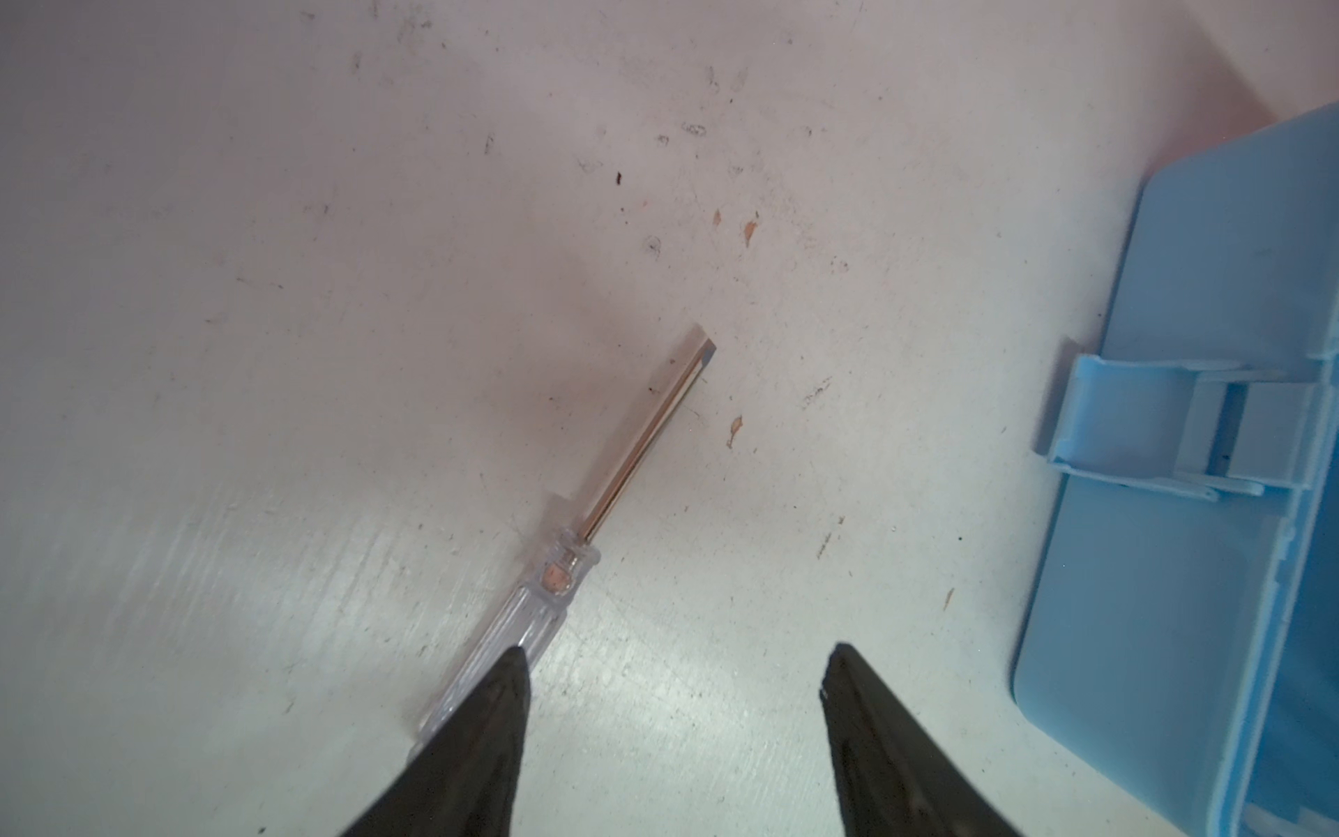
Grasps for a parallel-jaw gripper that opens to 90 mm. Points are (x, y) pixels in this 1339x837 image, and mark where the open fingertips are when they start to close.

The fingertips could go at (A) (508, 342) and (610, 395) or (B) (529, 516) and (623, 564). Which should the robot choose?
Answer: B

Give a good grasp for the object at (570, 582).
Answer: [[513, 538], [620, 582]]

